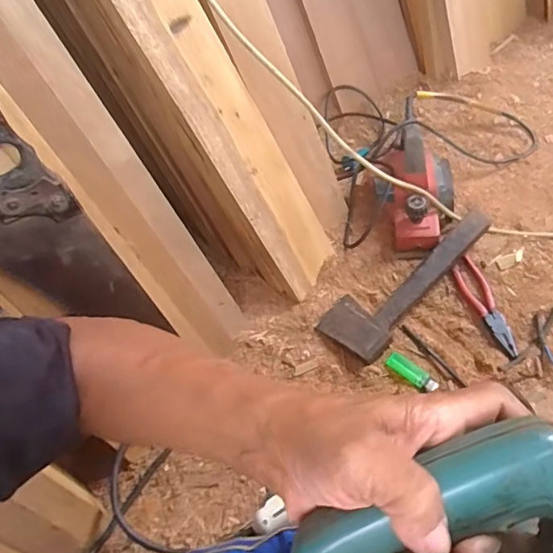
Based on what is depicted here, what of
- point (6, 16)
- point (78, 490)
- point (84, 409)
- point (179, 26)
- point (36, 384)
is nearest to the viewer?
point (36, 384)

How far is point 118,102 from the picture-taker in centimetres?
80.3

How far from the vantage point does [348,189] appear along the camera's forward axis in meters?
1.01

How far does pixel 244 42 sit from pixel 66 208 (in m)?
0.34

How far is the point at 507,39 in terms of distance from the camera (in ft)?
3.86

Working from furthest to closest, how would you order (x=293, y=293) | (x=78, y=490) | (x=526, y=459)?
(x=293, y=293)
(x=78, y=490)
(x=526, y=459)

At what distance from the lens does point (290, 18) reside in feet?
3.29

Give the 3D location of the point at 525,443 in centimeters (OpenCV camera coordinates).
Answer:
(12.4, 8.2, 24.9)

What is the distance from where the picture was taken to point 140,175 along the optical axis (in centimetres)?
64.3

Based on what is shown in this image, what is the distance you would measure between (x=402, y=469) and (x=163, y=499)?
59.7cm

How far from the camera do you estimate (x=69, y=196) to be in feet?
1.87

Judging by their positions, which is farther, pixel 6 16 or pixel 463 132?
pixel 463 132

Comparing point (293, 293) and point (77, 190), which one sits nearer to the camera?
point (77, 190)

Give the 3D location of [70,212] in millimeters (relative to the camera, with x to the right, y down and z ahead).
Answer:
(-215, -73, 581)

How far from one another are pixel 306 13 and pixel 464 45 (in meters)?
0.37

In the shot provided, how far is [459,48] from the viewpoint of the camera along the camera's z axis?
1.06 m

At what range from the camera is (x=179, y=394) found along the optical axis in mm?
351

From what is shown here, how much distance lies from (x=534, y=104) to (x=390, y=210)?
481 millimetres

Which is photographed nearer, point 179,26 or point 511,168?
point 179,26

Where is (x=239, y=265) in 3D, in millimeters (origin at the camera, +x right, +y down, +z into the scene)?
(-58, -25, 915)

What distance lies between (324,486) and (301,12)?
1026 millimetres

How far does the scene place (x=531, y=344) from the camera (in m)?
0.77

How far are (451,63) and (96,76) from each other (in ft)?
2.41
